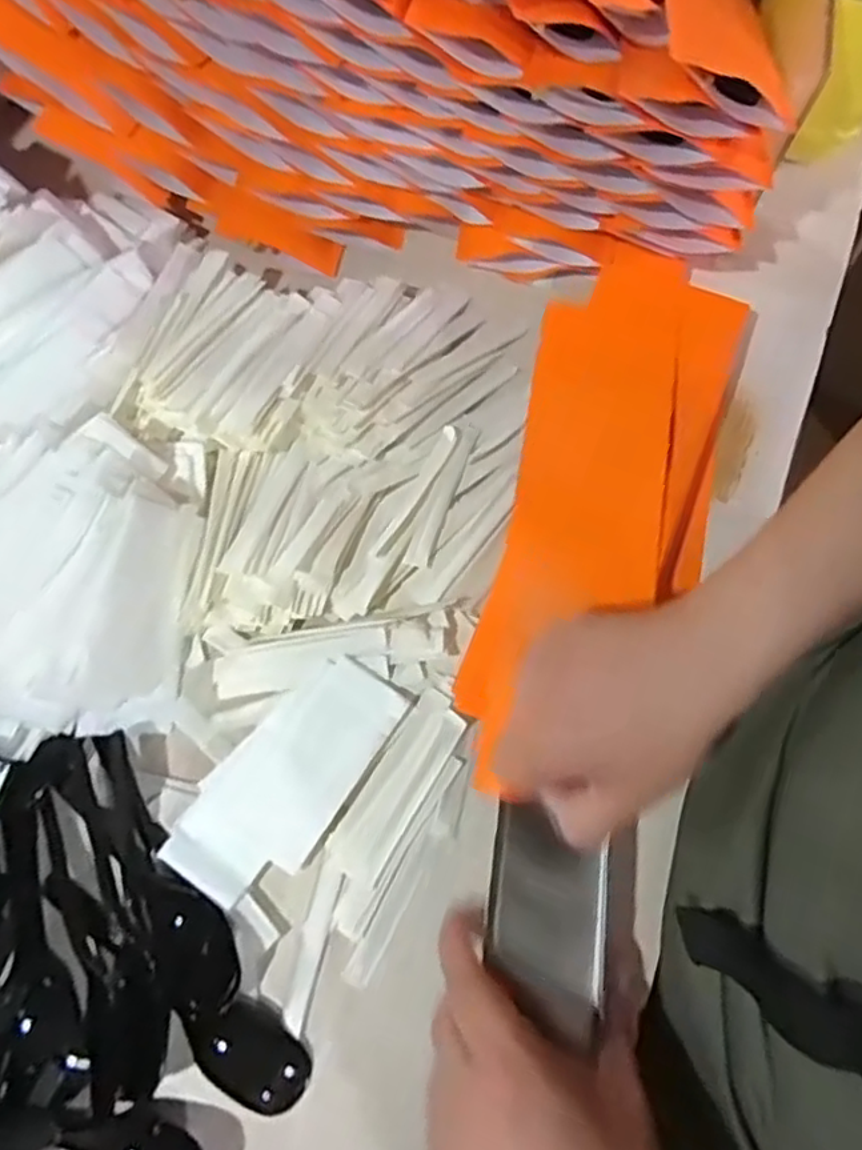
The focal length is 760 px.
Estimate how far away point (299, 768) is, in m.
0.37
